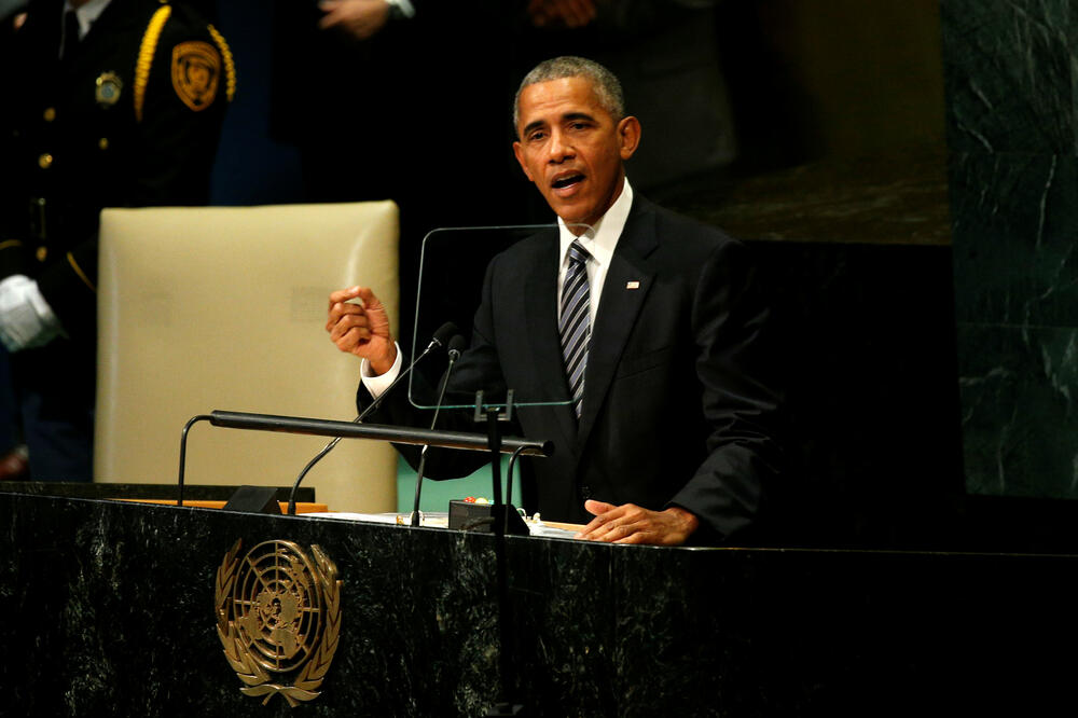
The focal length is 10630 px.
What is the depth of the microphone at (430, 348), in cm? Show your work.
Opposite edges: (454, 323), (287, 506)
Real size across the view ≈ 34.2 cm
Size in pixels = √((454 - 287)² + (506 - 323)²) = 248 px
Distance = focal length · real size / size in pixels = 10630 · 34.2 / 248 = 1465.9 cm
